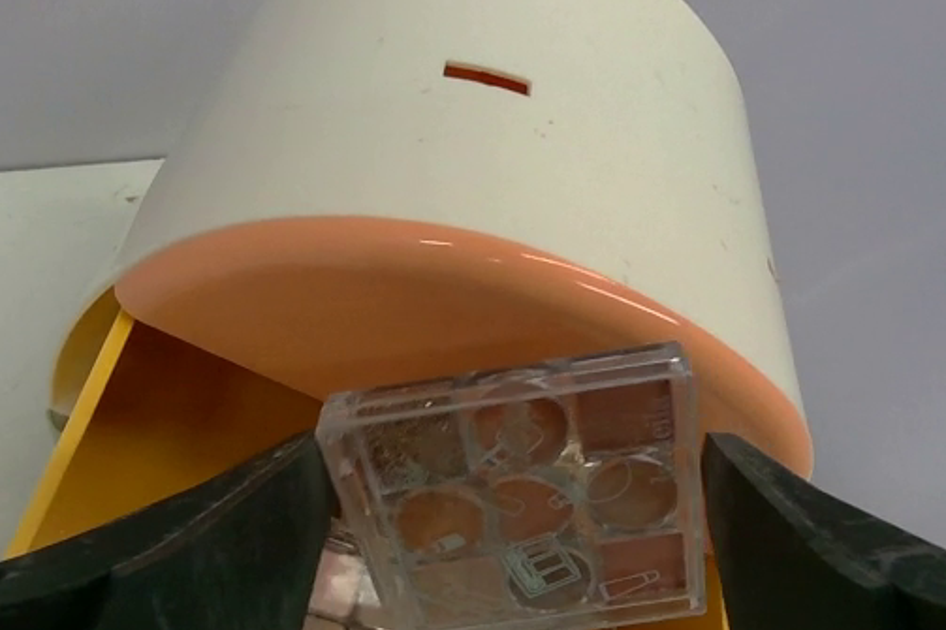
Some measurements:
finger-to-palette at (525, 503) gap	1.1 centimeters
